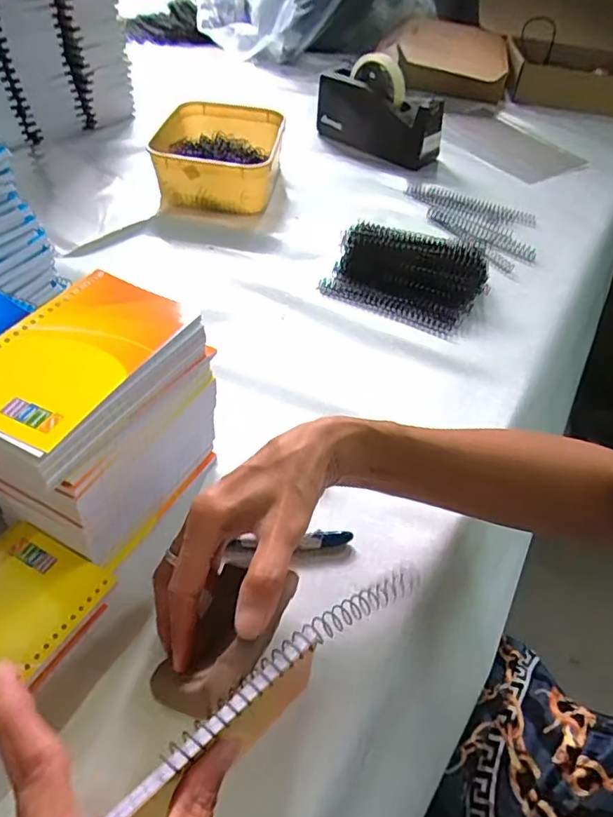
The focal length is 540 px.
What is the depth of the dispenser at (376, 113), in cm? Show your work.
Endpoints: (318, 87), (441, 135)
Real size ≈ 20.8 cm
Size in the image = √((441 - 318)² + (135 - 87)²) = 132 px
Distance = focal length × real size / size in the image = 540 × 20.8 / 132 = 85.1 cm
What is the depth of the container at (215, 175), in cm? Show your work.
Endpoints: (147, 149), (281, 149)
Real size ≈ 18.5 cm
Size in the image = 281 - 147 = 134 px
Distance = focal length × real size / size in the image = 540 × 18.5 / 134 = 74.6 cm
